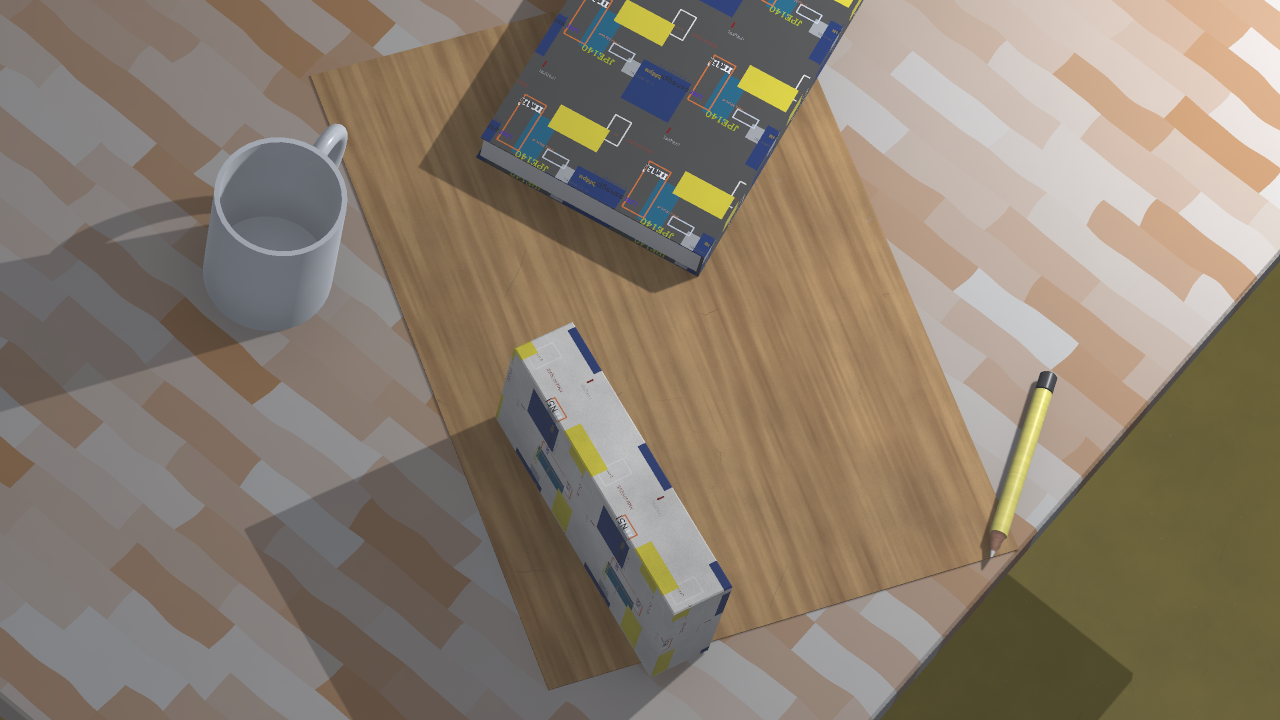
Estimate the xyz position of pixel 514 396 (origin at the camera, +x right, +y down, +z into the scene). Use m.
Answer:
(-0.069, 0.020, 2.946)

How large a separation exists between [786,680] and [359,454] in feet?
0.878

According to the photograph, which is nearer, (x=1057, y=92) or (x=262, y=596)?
(x=262, y=596)

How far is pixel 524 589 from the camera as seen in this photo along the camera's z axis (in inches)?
116.15

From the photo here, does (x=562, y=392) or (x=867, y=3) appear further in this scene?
(x=867, y=3)

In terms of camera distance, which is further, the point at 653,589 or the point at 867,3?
the point at 867,3

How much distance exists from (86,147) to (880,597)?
1.690 feet

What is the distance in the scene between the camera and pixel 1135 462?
395.0 centimetres

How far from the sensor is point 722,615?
9.711ft

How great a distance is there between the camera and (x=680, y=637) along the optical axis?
290.0cm

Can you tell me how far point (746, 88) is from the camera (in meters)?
3.077

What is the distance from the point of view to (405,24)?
309.4 centimetres

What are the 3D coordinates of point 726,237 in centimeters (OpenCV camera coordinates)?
(4.9, -7.0, 306.2)

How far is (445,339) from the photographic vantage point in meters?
3.009

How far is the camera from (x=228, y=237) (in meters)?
2.920

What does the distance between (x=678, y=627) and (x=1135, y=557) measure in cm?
109.0

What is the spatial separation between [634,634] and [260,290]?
280 millimetres
